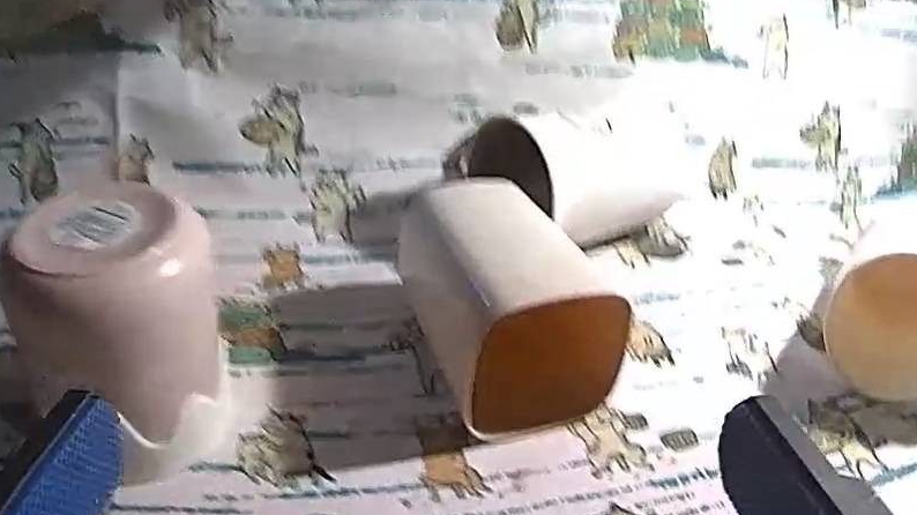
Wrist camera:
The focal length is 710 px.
Prompt: On which side should I place a label so it stays clear of the pink mug, right or left?
Response: Right.

Prompt: To touch the pink mug and then the beige square cup at [524, 329], should the gripper travel to the left or right?
Response: Right.

Prompt: If something is placed just left of the beige square cup at [524, 329] in the picture, is it on the side of the beige square cup at [524, 329] that faces the white cup at [896, 314]?
Response: No.

